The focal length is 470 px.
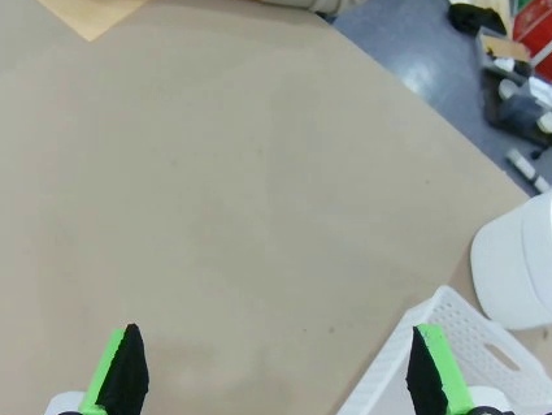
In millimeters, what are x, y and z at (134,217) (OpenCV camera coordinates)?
(-134, 10, 433)

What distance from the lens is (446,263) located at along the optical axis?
1.620 ft

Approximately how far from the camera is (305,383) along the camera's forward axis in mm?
419

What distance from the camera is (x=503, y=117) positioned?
68.36 inches

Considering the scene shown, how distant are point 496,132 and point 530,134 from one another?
0.172m

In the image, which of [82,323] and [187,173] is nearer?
[82,323]

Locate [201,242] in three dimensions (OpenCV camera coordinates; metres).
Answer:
(-0.070, 0.033, 0.440)

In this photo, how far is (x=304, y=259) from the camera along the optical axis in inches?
18.04

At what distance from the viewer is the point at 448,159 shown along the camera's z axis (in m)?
0.542

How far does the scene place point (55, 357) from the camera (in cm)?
37.4

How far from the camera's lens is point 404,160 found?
525mm

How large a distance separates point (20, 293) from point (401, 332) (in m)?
0.357

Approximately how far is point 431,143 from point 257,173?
22.0 cm

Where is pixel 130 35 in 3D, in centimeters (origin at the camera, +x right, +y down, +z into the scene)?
(-16.6, -19.4, 49.7)

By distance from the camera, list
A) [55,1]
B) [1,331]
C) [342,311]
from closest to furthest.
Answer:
[1,331]
[342,311]
[55,1]

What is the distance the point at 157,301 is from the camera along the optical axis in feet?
1.355

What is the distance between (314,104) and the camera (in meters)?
0.521

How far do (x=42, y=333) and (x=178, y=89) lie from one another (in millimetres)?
283

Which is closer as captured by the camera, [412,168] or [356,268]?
[356,268]

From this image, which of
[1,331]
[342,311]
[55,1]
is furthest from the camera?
[55,1]

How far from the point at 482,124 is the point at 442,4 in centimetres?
64.4

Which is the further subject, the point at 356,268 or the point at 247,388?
the point at 356,268

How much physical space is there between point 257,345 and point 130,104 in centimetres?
27.3
